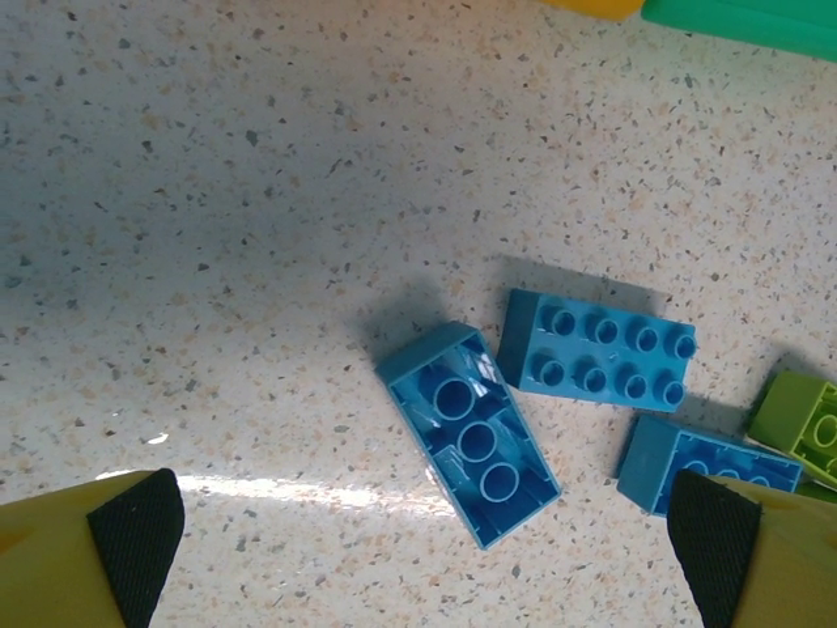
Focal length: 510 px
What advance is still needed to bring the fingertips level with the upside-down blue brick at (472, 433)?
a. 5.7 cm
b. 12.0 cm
a
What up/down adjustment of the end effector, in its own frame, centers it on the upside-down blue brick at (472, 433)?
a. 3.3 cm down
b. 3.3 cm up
a
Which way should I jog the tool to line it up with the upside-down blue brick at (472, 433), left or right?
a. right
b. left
a
